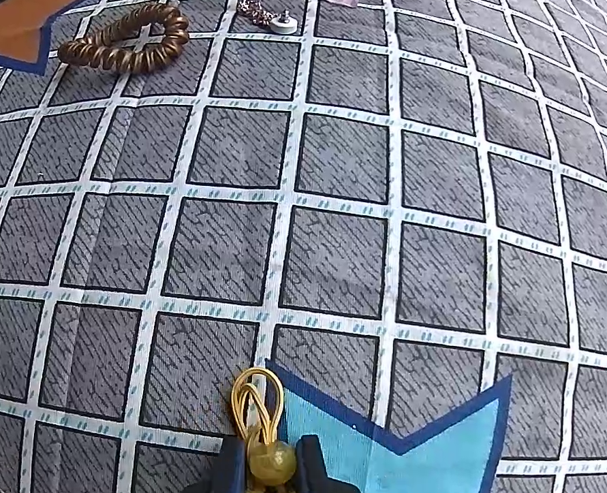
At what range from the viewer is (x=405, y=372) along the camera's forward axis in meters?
0.115

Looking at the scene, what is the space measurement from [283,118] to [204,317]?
0.075m

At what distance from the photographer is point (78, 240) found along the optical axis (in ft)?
0.403

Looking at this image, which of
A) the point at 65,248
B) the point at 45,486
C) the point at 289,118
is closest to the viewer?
the point at 45,486

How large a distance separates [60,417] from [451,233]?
136 mm

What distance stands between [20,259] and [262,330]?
3.41 inches

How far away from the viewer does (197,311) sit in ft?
0.384

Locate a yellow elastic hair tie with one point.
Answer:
[253, 408]

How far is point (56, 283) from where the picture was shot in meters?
0.117

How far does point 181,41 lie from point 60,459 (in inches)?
6.22

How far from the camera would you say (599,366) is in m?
0.121

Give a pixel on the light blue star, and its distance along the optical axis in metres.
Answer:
(407, 473), 0.104 metres

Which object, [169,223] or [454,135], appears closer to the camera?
[169,223]

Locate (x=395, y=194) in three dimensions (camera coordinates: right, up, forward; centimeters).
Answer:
(3.0, 1.8, 13.6)

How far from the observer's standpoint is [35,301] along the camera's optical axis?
11.4 centimetres

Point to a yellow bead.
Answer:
[274, 460]

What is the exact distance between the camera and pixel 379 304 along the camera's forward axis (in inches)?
4.80

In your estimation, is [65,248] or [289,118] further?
[289,118]

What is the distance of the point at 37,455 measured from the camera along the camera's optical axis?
9.7cm

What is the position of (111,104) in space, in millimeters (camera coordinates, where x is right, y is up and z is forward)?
(-71, 59, 144)
